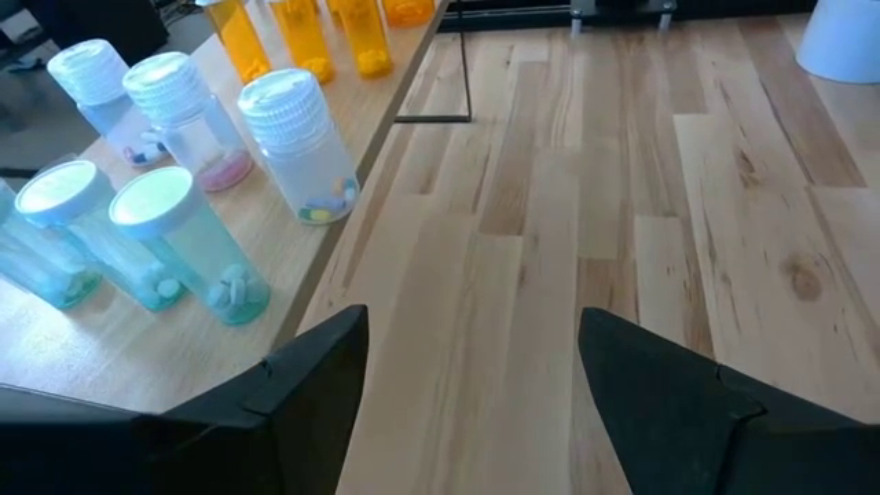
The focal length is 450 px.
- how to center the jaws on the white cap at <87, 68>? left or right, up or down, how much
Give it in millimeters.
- left: 187mm, up: 66mm
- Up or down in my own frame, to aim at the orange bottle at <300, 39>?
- up
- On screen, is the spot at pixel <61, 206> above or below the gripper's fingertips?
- above
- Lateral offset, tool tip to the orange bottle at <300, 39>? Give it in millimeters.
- left: 99mm
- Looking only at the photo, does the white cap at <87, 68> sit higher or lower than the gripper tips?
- higher
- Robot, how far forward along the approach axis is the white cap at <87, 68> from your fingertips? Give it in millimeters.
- 139mm
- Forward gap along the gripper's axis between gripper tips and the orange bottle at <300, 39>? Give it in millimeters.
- 205mm
